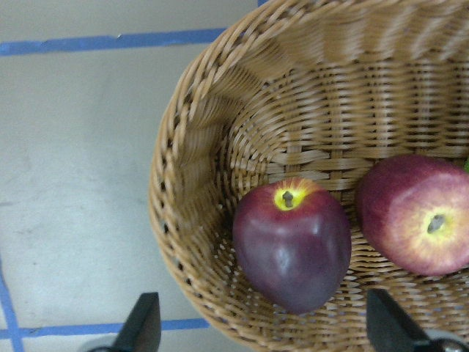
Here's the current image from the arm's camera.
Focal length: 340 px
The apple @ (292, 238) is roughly 7.7 cm across.
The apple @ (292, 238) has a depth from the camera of 20.8 cm.
